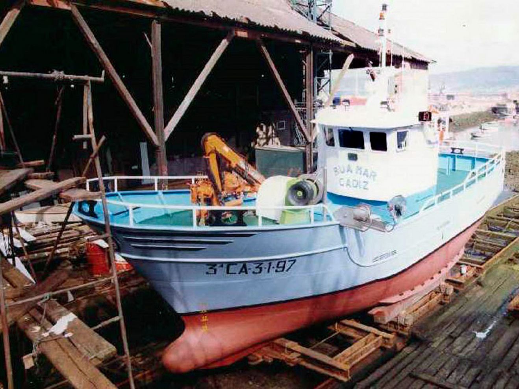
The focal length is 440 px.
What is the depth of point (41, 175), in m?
6.477
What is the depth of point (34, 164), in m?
7.137
